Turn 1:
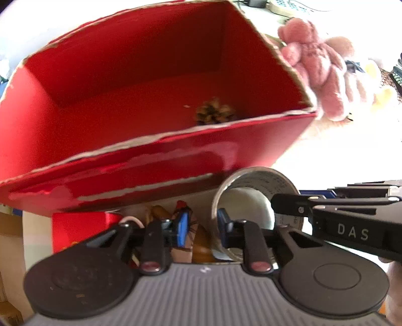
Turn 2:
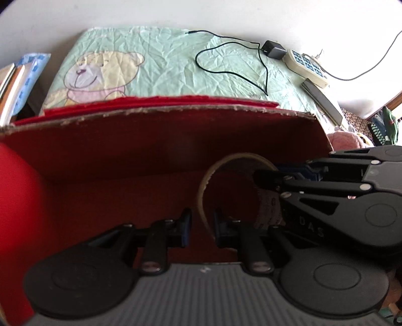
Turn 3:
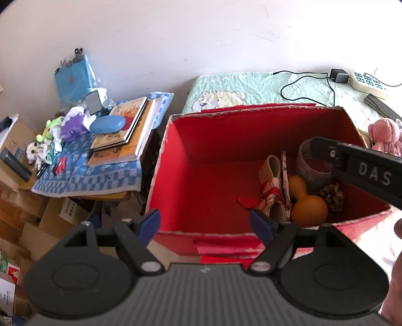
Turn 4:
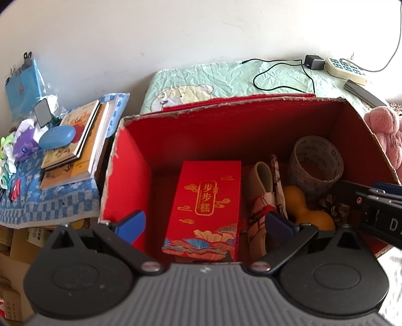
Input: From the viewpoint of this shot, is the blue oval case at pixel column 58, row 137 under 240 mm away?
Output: no
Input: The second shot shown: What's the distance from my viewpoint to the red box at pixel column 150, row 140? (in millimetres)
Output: 141
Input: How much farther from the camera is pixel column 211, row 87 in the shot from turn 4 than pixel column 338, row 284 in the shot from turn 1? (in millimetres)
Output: 390
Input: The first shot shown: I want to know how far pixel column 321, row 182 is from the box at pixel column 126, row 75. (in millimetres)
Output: 306
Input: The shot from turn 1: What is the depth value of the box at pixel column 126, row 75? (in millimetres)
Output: 227
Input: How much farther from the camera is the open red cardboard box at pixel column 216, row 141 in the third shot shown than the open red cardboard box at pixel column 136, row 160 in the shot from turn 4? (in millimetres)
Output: 101
